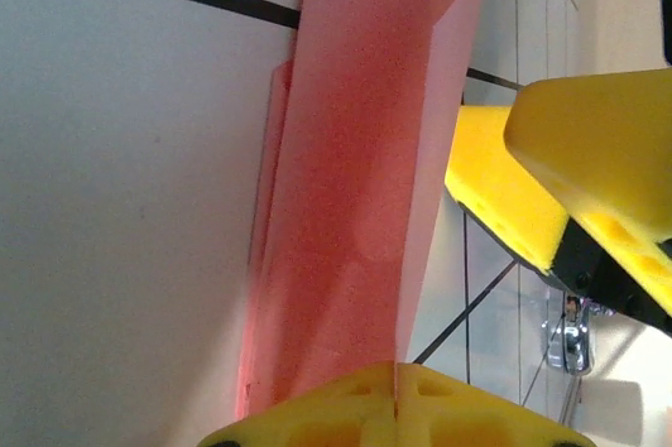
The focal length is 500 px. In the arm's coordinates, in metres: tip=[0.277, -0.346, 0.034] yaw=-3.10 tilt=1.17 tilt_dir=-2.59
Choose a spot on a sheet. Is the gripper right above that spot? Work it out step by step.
Sheet: at (360, 153)
Going straight down, the gripper lands at: (286, 370)
Error right in the image ≈ 0.024 m
Error up in the image ≈ 0.048 m
Image right, in the arm's axes = (cos(yaw), sin(yaw)) = (cos(-3.10), sin(-3.10)) = (-0.999, -0.042)
Image up, in the arm's axes = (-sin(yaw), cos(yaw)) = (0.042, -0.999)
Move = error right × image right + error up × image up = 0.024 × (-0.999, -0.042) + 0.048 × (0.042, -0.999) = (-0.022, -0.049) m
New position = tip + move = (0.277, -0.346) + (-0.022, -0.049) = (0.255, -0.395) m
Length of the move = √((-0.022)² + (-0.049)²) = 0.054 m
Lined up (within 0.02 m)? 0.054 ≥ 0.02, so no
